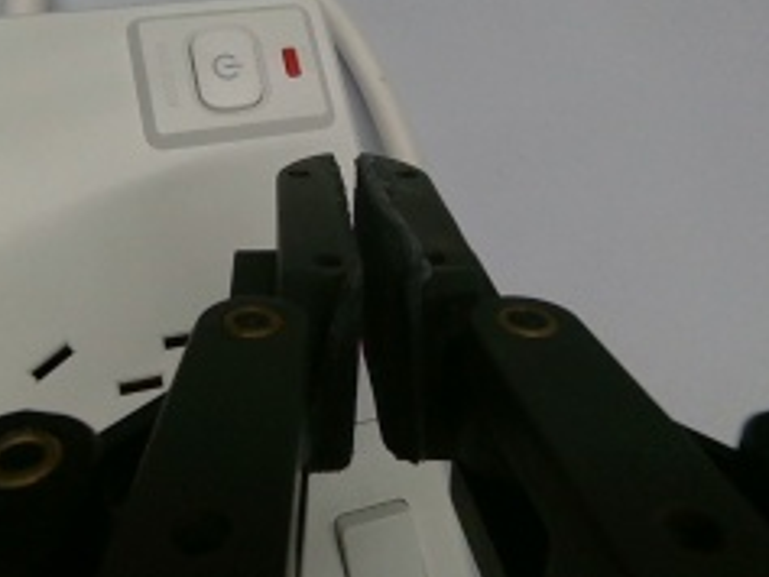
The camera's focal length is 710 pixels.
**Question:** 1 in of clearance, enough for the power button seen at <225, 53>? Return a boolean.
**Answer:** true

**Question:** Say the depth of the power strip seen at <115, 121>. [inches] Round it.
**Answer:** Depth: 5 in.

